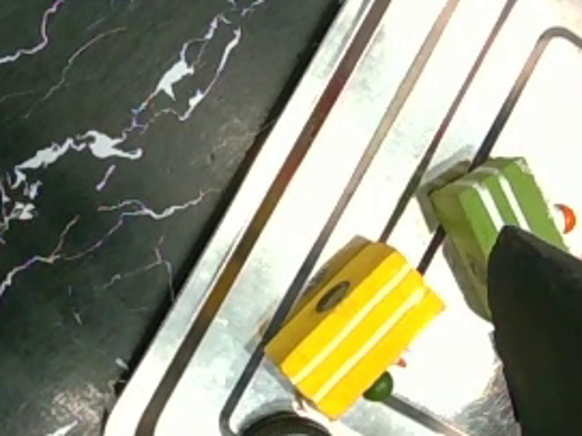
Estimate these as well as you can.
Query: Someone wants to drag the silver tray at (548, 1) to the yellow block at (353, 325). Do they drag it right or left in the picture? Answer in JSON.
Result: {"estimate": "left"}
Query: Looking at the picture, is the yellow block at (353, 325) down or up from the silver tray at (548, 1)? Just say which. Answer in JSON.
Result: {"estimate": "down"}
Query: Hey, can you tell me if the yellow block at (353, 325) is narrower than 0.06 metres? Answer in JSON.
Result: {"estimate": true}
